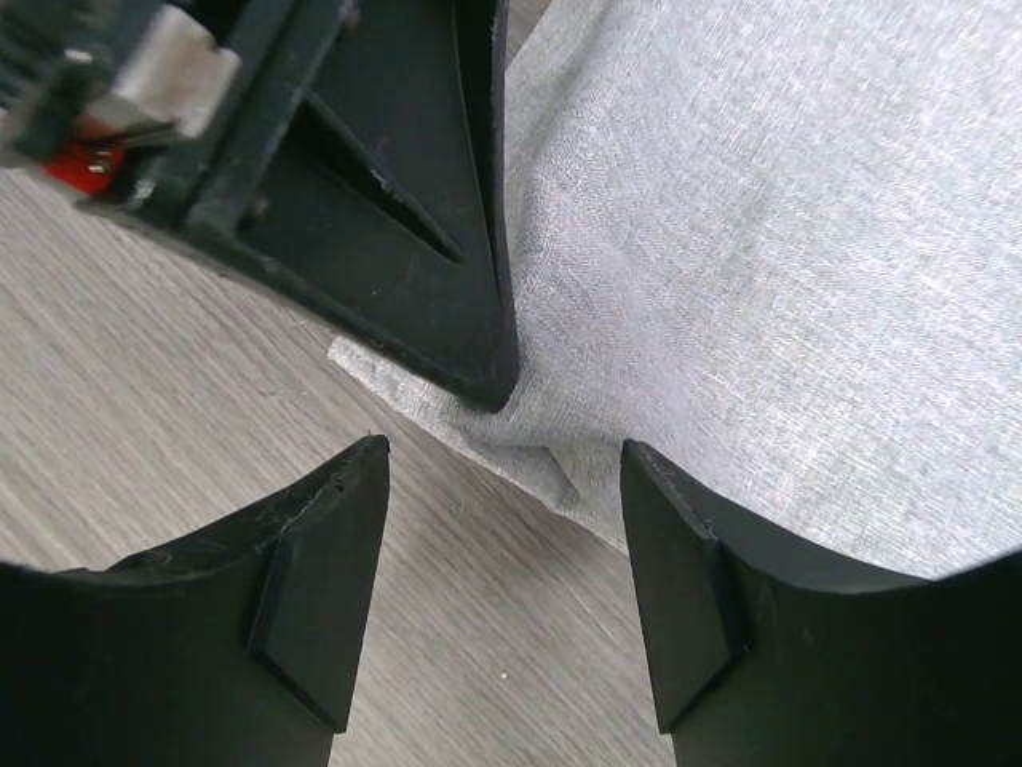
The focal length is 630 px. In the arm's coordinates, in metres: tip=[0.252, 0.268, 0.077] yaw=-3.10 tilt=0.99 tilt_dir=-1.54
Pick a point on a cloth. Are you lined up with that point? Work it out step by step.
Cloth: at (764, 192)
Where the gripper would land if lowered vertically: (502, 457)
Error right in the image ≈ 0.090 m
Error up in the image ≈ 0.092 m
Image right, in the arm's axes = (cos(yaw), sin(yaw)) = (cos(-3.10), sin(-3.10)) = (-0.999, -0.042)
Image up, in the arm's axes = (-sin(yaw), cos(yaw)) = (0.042, -0.999)
Move = error right × image right + error up × image up = 0.090 × (-0.999, -0.042) + 0.092 × (0.042, -0.999) = (-0.086, -0.096) m
Target = tip + move = (0.252, 0.268) + (-0.086, -0.096) = (0.166, 0.172) m
Length of the move = √((-0.086)² + (-0.096)²) = 0.129 m
Lined up (within 0.02 m)? 0.129 ≥ 0.02, so no
